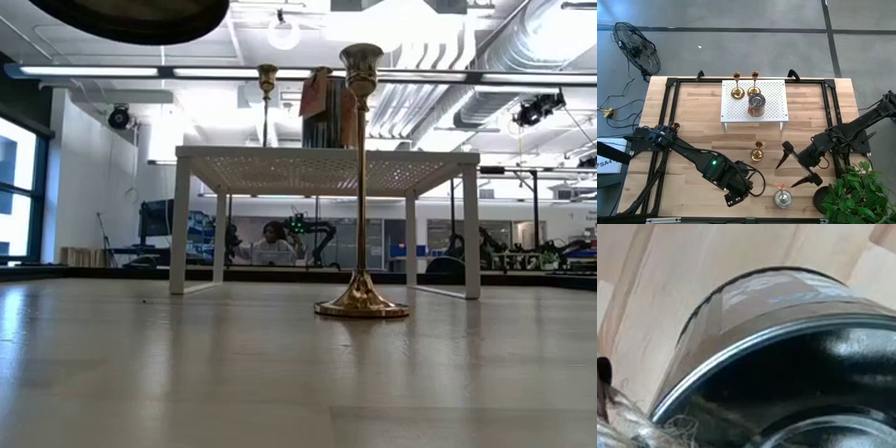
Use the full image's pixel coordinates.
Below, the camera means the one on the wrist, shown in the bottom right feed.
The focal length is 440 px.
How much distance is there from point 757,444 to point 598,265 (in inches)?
9.18

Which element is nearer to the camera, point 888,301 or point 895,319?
point 895,319

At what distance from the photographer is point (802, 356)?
75mm

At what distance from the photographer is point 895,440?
7.8 centimetres

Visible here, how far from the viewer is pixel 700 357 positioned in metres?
0.07

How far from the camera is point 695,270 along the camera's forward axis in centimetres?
28.3

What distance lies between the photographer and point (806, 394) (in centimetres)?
7.7

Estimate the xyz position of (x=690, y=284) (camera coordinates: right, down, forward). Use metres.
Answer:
(-0.035, -0.031, 0.284)

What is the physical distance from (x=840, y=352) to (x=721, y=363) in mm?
23

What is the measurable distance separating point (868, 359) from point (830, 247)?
0.712ft

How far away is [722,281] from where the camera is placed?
0.28 metres

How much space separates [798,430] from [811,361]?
0.041 feet

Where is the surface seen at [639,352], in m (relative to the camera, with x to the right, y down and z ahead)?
(-0.068, 0.011, 0.290)

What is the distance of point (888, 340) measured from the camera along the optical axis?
7.5cm

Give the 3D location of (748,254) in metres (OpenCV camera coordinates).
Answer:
(0.002, -0.050, 0.282)

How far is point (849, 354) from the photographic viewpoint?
7.6 centimetres

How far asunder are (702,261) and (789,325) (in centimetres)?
22.5

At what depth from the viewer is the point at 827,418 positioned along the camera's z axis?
7.6 centimetres

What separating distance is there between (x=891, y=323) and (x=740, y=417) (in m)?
0.03
